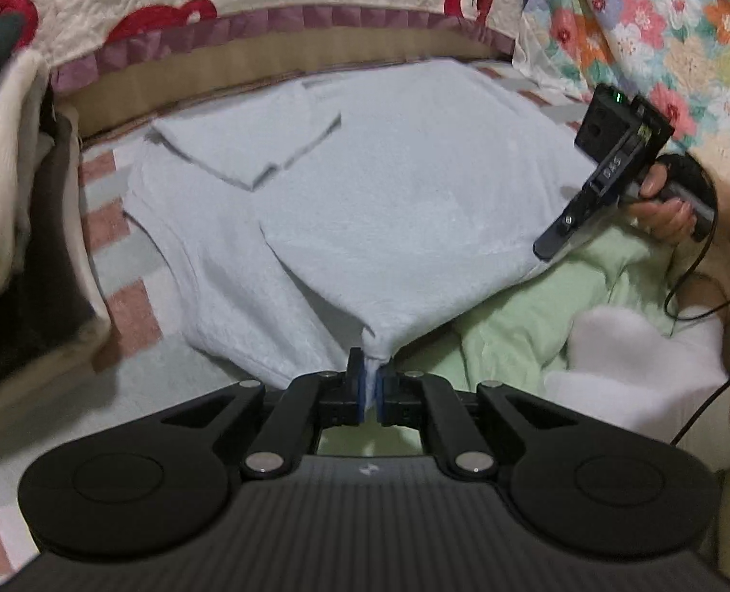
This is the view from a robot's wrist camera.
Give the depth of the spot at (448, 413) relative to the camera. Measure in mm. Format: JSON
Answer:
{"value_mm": 81}
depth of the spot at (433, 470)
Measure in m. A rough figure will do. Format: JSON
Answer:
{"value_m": 0.06}
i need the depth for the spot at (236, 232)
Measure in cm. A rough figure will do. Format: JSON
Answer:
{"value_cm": 31}
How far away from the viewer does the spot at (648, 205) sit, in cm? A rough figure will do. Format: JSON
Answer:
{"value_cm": 26}
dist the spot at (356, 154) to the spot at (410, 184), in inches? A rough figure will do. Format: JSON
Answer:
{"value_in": 3}
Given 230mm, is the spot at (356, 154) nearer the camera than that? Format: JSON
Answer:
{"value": false}
